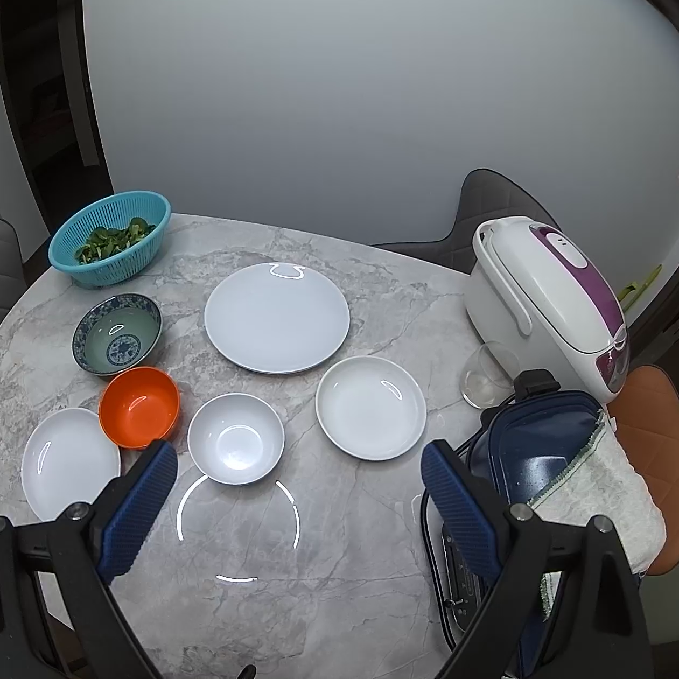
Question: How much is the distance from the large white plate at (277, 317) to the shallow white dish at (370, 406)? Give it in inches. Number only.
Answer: 8

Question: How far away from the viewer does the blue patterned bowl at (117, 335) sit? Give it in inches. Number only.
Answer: 18

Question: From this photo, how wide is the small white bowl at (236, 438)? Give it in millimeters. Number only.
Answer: 113

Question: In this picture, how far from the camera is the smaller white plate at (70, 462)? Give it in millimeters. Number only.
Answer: 357

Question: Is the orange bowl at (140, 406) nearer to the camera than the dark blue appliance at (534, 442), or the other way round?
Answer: dark blue appliance

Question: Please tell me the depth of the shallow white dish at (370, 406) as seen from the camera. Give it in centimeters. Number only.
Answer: 44

